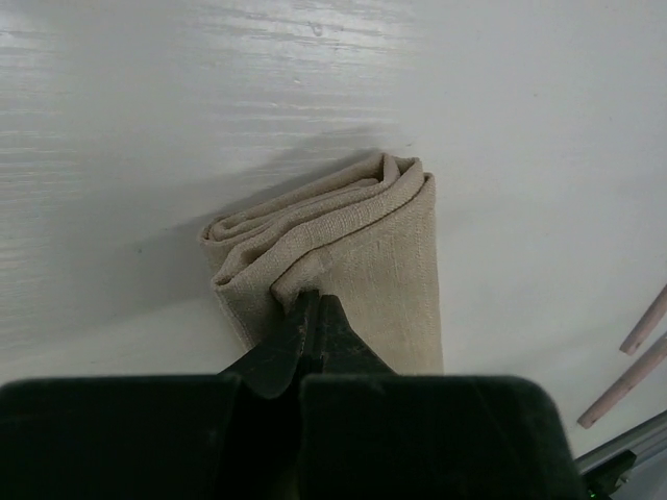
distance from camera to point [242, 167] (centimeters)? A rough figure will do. 14 cm
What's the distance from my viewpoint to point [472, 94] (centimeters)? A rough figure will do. 17 cm
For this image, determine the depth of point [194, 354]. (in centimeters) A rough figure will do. 16 cm
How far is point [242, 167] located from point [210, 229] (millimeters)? 24 mm
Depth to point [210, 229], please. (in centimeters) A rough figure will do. 14 cm
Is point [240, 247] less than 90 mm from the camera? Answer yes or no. no
